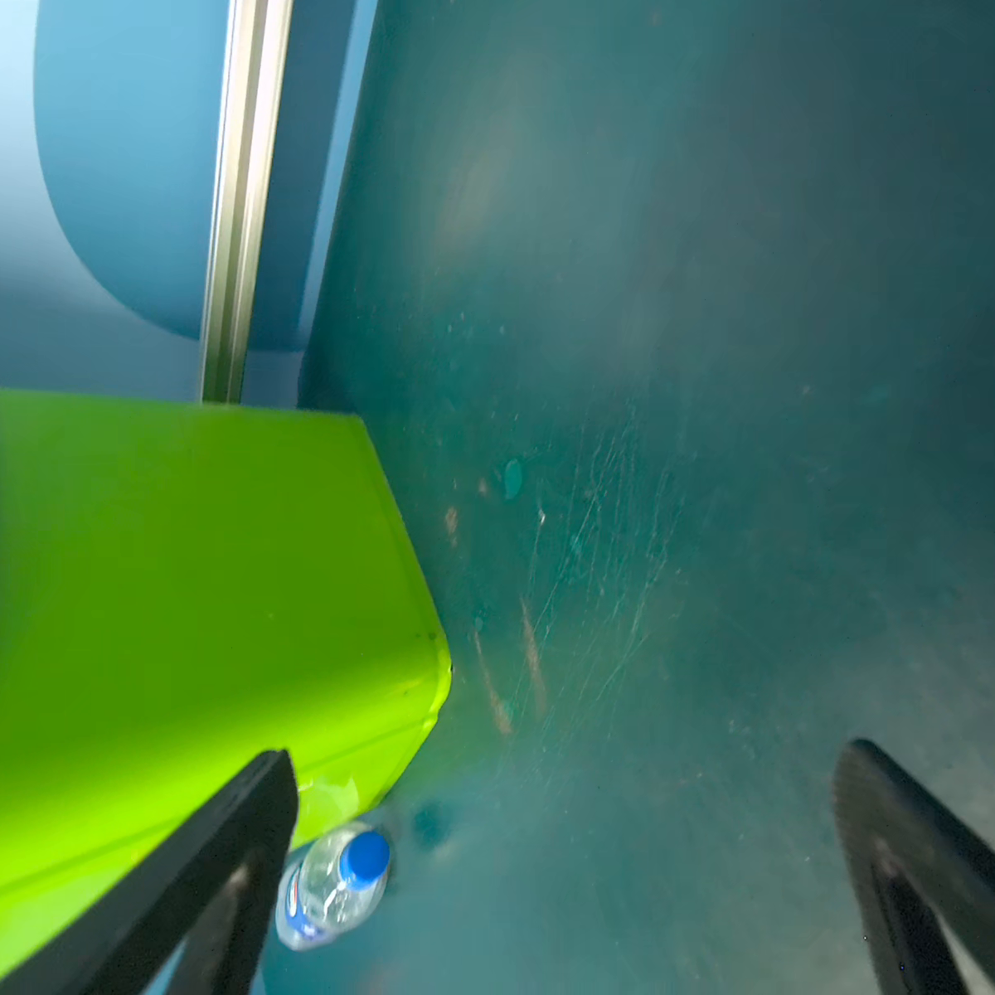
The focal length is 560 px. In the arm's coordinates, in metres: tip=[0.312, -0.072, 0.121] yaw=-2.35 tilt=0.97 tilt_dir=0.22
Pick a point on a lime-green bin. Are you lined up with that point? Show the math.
Lime-green bin: at (202, 616)
Spot straight below the gripper: (828, 638)
Gap right in the image ≈ -0.251 m
Gap up in the image ≈ -0.025 m, ignoring height (the point only appears above the landing spot because of the viewpoint)
Image right, in the arm's axes = (cos(yaw), sin(yaw)) = (cos(-2.35), sin(-2.35)) = (-0.703, -0.711)
Image up, in the arm's axes = (-sin(yaw), cos(yaw)) = (0.711, -0.703)
Move = gap right × image right + gap up × image up = -0.251 × (-0.703, -0.711) + (-0.025) × (0.711, -0.703) = (0.159, 0.196) m
New position = tip + move = (0.312, -0.072) + (0.159, 0.196) = (0.471, 0.124) m
Length of the move = √(0.159² + 0.196²) = 0.252 m
Lined up (within 0.02 m)? 0.252 ≥ 0.02, so no
